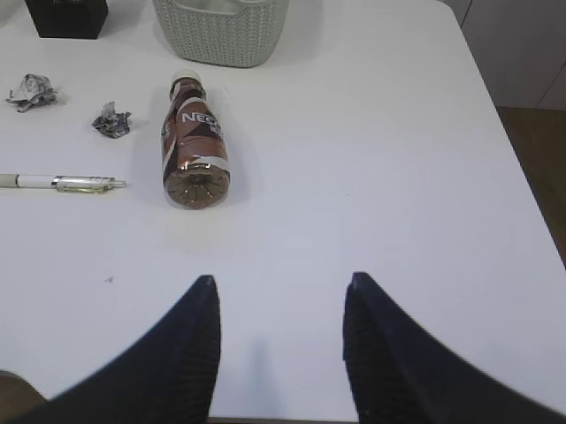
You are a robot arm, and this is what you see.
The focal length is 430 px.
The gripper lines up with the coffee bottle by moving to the left.
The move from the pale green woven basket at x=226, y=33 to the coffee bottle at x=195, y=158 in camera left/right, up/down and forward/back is 0.9 cm left, 15.2 cm down and 12.7 cm back.
